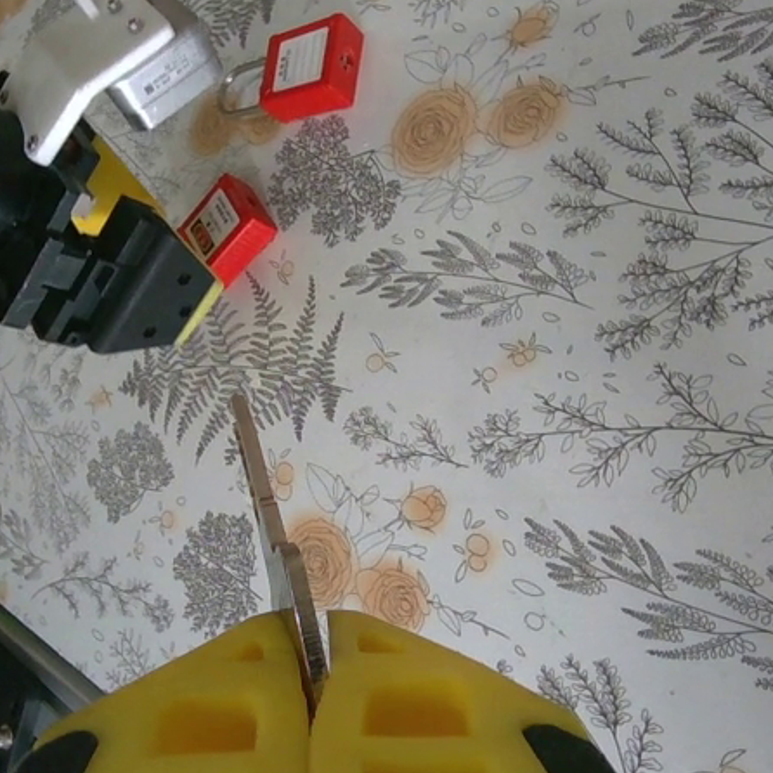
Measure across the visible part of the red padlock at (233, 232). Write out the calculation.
True size: about 4.0 cm
Endpoints: (201, 203), (256, 254)
Apparent size = sqrt((256 - 201)^2 + (254 - 203)^2) = 75 px
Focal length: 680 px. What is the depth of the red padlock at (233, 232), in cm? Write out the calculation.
Depth = focal length * true size / apparent size = 680 * 4.0 / 75 = 36.3 cm
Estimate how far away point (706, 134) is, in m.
0.23
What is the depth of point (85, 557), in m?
0.39
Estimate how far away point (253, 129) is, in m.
0.36
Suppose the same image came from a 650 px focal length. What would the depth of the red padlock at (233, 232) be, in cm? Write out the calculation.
Depth = focal length * true size / apparent size = 650 * 4.0 / 75 = 34.7 cm
